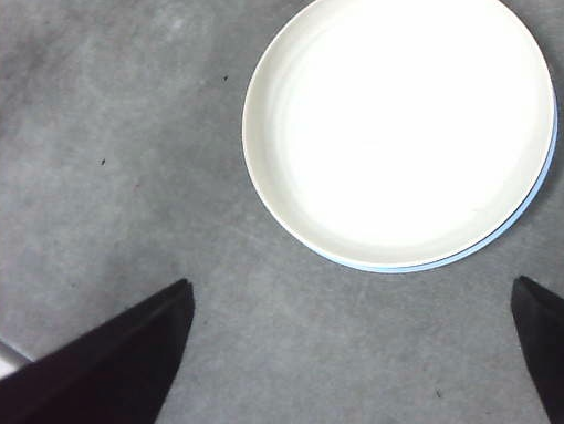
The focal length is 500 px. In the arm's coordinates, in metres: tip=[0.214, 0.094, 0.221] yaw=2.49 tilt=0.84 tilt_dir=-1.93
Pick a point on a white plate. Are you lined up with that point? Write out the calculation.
White plate: pixel (399, 112)
Going straight down, the gripper lands at: (452, 355)
Error right in the picture ≈ -0.024 m
Error up in the picture ≈ 0.163 m
Picture right, in the arm's axes = (cos(yaw), sin(yaw)) = (cos(2.49), sin(2.49)) = (-0.795, 0.606)
Picture up, in the arm's axes = (-sin(yaw), cos(yaw)) = (-0.606, -0.795)
Move = error right · picture right + error up · picture up = -0.024 · (-0.795, 0.606) + 0.163 · (-0.606, -0.795) = (-0.080, -0.144) m
Goal = tip + move = (0.214, 0.094) + (-0.080, -0.144) = (0.134, -0.050) m
Length of the move = √((-0.080)² + (-0.144)²) = 0.165 m
Lined up (within 0.02 m)? 0.165 ≥ 0.02, so no
